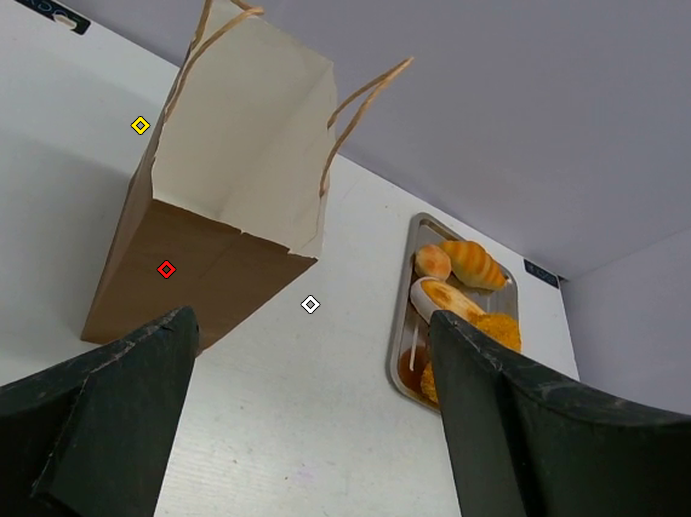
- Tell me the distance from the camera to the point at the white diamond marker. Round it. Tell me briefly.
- 0.63m or so.
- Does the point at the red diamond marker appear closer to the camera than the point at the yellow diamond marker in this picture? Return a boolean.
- true
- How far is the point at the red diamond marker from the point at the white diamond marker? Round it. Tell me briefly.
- I'd say 0.32m.
